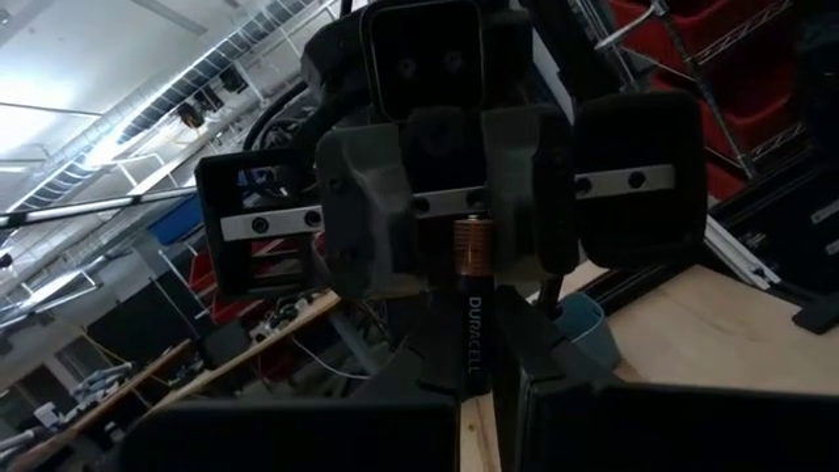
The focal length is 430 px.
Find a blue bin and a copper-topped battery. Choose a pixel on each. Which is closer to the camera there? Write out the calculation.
Blue bin: at (595, 341), depth ≈ 45.0 cm
Copper-topped battery: at (473, 230), depth ≈ 10.0 cm
Compare the depths: 10.0 < 45.0
Answer: copper-topped battery
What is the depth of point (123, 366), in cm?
358.6
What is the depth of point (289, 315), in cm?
264.1
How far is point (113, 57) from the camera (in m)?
3.323
